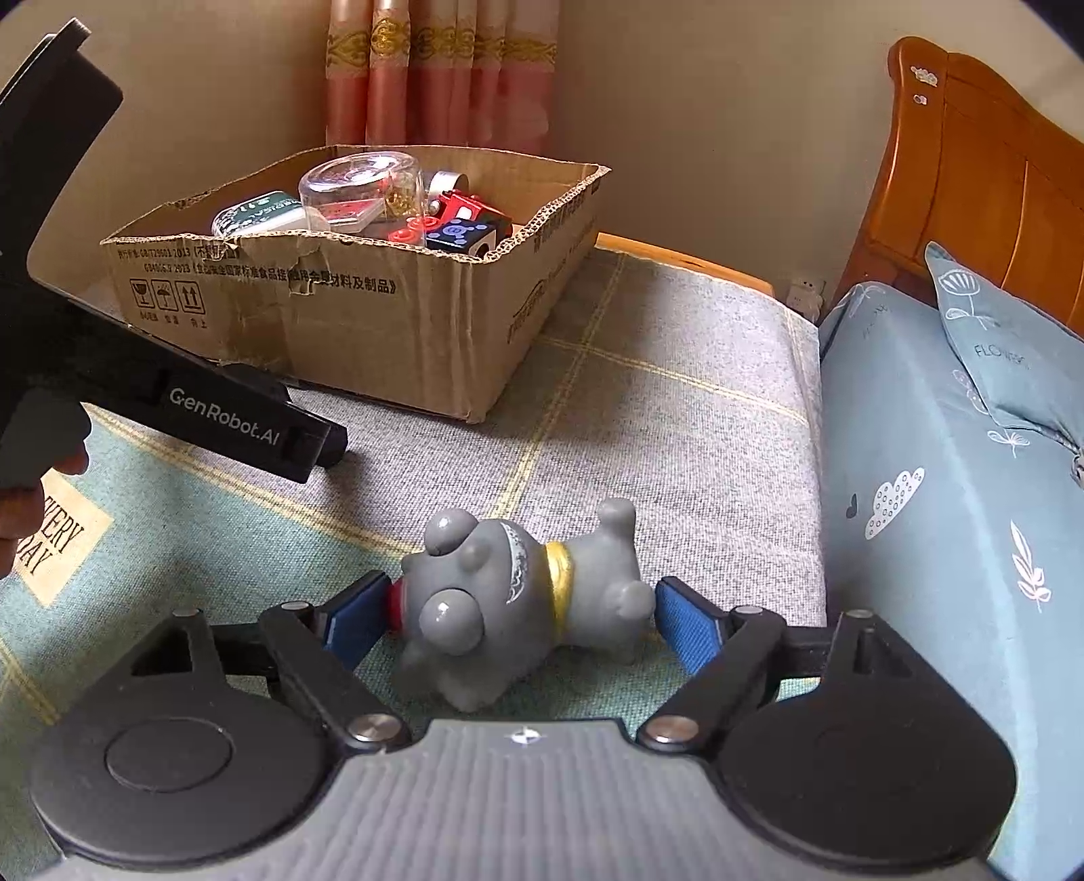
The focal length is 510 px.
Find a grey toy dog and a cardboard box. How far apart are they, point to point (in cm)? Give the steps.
Grey toy dog: at (480, 607), depth: about 11.2 cm
Cardboard box: at (408, 325), depth: about 18.4 cm
Gap across the image: about 9.2 cm
Depth gap = 18.4 - 11.2 = 7.2 cm
Total distance = sqrt(gap across the image^2 + depth gap^2) = sqrt(9.2^2 + 7.2^2) = 11.7 cm
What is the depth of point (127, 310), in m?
0.225
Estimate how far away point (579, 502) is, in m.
0.197
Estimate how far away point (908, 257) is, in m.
0.749
